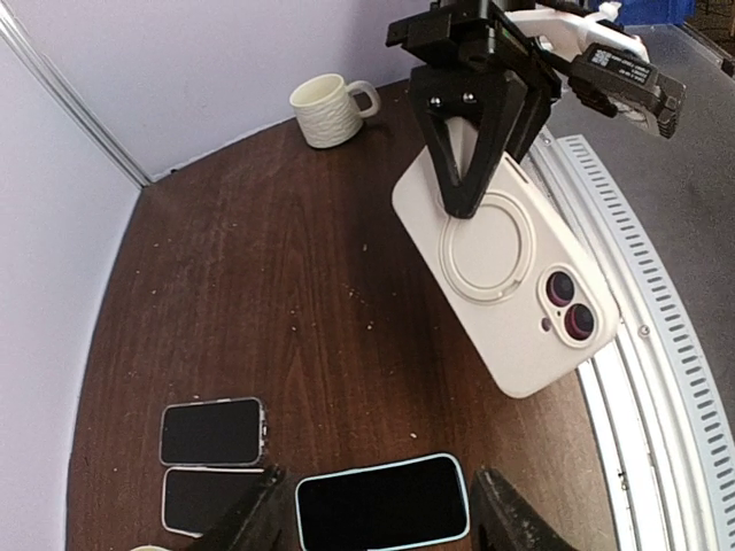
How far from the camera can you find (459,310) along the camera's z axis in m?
0.204

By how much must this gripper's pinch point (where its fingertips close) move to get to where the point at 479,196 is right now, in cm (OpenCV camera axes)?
(5.0, -9.9, 9.3)

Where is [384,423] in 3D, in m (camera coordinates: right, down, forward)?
(0.006, 0.124, 0.340)

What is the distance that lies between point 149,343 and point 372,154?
0.428 meters

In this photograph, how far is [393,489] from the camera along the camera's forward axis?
0.976 feet

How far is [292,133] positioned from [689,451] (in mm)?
715

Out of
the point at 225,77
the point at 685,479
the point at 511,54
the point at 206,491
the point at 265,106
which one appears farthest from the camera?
the point at 265,106

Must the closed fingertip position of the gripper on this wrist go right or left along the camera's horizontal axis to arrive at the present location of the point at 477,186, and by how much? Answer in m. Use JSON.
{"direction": "right", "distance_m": 0.049}

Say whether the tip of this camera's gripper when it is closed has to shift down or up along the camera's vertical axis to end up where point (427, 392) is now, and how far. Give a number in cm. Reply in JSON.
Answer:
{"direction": "down", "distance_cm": 4.2}

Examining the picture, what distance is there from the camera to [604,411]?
281 millimetres

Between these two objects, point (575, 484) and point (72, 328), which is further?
point (72, 328)

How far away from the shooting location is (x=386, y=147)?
0.539 metres

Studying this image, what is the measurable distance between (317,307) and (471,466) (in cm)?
23.7

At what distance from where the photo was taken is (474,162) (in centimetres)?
18.3

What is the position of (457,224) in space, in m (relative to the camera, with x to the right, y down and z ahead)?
(0.043, -0.034, 0.202)

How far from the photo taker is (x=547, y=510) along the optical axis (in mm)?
257

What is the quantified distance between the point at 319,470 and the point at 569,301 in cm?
28.1

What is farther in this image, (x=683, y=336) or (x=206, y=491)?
(x=206, y=491)

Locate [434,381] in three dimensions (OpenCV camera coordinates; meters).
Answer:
(0.052, 0.086, 0.346)

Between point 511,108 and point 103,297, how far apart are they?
2.386ft

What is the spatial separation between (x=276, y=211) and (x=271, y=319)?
177mm

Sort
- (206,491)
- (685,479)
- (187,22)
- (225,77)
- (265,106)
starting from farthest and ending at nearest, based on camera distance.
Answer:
1. (265,106)
2. (225,77)
3. (187,22)
4. (206,491)
5. (685,479)

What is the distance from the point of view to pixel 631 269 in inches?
13.09

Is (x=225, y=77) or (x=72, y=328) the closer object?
(x=72, y=328)

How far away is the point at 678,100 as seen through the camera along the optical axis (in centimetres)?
11.5

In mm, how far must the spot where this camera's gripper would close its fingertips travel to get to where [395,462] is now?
240

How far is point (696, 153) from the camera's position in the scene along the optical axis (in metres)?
0.367
